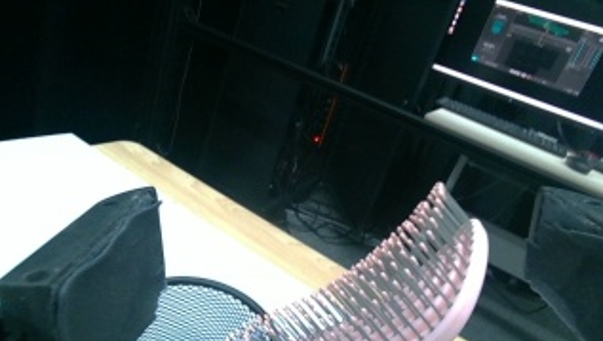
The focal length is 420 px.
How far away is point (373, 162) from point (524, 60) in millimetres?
661

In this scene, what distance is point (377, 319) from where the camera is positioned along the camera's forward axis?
0.490 ft

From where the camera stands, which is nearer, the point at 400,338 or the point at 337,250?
the point at 400,338

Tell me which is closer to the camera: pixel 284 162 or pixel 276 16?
pixel 276 16

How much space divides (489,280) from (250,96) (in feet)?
4.480

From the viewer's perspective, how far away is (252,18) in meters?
1.439

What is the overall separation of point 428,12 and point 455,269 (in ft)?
5.117

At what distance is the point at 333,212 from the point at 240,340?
5.934 feet

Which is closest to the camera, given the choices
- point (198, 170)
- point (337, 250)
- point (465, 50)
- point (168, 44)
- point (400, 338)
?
point (400, 338)

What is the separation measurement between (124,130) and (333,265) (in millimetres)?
1220

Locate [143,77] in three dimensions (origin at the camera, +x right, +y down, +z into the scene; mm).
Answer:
(-536, -317, 1419)

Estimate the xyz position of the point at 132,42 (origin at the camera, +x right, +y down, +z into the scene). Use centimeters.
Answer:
(-55.2, -41.6, 136.1)

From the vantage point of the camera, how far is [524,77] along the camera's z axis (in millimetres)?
1383

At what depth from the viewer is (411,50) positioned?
61.86 inches

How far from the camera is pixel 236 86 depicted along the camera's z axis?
147.7 centimetres

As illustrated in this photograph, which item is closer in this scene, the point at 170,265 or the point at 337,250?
the point at 170,265

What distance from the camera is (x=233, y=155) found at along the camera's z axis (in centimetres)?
158.2

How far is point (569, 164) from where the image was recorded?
1141mm

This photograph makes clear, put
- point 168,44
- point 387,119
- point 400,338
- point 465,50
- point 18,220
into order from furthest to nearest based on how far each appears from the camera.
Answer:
point 465,50
point 168,44
point 387,119
point 18,220
point 400,338

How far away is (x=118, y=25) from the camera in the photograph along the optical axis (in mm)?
1301

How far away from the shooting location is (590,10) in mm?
1271

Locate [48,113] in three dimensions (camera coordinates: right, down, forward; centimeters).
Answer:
(-76.1, -17.1, 125.5)

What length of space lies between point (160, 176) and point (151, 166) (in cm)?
3.0
